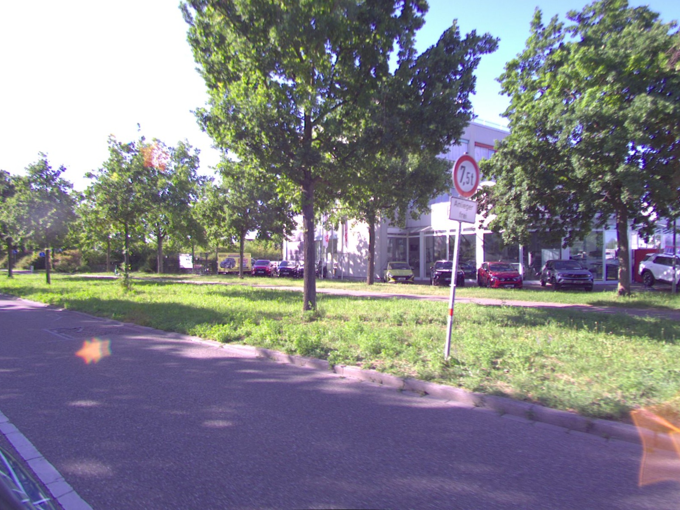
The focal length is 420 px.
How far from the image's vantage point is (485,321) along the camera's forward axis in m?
10.4

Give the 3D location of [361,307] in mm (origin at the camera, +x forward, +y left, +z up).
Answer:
(13628, -715, -1626)

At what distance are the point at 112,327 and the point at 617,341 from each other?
37.3 feet

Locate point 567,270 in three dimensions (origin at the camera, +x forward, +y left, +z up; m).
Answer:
(21.30, -11.47, -0.76)

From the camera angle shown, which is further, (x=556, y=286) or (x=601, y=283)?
(x=601, y=283)

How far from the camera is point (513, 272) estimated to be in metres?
22.6

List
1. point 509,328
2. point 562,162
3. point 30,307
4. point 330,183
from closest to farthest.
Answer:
point 509,328
point 330,183
point 562,162
point 30,307

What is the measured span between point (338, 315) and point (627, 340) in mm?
6142

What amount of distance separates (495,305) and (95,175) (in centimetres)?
1693

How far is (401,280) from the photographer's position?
2601cm

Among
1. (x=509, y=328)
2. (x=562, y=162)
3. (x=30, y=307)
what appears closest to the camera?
(x=509, y=328)

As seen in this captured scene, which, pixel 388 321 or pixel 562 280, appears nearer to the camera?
pixel 388 321

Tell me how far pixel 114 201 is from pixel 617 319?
17.4m

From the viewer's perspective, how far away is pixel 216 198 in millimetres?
30028

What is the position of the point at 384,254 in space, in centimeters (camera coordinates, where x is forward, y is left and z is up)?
(3100, -329, 6)

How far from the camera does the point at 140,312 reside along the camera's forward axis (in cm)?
1230

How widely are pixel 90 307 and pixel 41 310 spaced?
112 inches

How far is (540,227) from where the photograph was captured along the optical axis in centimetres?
1966

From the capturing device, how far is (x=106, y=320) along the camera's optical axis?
11.8 m

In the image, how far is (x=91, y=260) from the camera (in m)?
62.6

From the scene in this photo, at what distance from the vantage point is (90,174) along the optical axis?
721 inches

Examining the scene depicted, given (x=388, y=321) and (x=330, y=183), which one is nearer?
(x=388, y=321)

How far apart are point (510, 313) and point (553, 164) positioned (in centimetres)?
543
